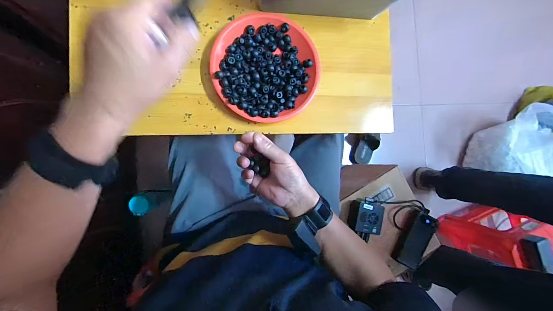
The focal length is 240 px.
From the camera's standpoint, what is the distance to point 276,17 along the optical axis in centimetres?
43.6

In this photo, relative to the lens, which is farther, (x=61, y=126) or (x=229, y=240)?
(x=229, y=240)

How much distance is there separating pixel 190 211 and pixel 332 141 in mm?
373

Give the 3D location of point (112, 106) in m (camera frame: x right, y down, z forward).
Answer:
(-0.152, -0.045, 0.222)

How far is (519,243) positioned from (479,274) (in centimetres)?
16.9

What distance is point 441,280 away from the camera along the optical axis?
852 mm

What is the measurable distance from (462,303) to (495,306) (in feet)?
0.302

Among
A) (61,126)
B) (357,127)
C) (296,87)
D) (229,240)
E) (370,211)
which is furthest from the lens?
(370,211)

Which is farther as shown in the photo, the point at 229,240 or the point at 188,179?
the point at 188,179

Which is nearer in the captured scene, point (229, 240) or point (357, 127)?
point (229, 240)

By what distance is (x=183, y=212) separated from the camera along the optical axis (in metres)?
0.486

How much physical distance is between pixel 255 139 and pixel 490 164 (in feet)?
3.400

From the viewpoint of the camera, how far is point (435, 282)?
0.863 metres

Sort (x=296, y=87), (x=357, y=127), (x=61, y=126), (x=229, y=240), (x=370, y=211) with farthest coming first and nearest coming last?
(x=370, y=211) > (x=357, y=127) > (x=296, y=87) > (x=229, y=240) > (x=61, y=126)

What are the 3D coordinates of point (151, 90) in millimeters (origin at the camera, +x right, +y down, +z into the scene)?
(-123, -65, 237)

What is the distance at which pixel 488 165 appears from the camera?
36.86 inches

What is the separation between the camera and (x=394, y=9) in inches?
39.21

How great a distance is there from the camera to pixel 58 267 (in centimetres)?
27.0

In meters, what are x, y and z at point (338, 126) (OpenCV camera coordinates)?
(0.131, -0.062, 0.507)

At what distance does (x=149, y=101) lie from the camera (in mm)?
244

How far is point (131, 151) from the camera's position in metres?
0.863

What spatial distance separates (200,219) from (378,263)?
34.2cm

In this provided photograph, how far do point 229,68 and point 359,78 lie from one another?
255mm
